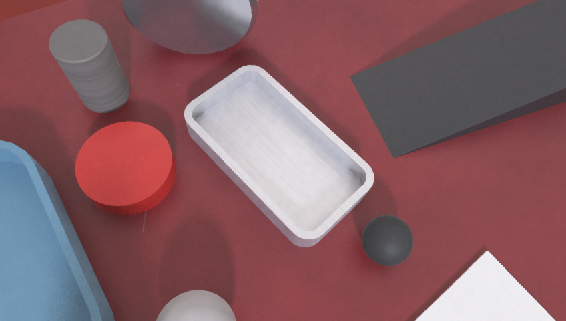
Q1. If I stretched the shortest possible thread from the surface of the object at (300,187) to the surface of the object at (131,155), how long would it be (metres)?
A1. 0.016 m.

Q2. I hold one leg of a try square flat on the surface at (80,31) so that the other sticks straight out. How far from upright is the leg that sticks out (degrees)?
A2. 0°.

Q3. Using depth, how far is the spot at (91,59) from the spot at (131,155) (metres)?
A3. 0.056 m.

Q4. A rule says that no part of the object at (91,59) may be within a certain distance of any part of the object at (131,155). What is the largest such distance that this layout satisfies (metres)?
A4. 0.020 m.

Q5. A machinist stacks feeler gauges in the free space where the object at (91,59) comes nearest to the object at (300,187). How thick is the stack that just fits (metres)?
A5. 0.044 m.

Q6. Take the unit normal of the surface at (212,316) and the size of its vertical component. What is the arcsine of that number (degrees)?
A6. 56°.

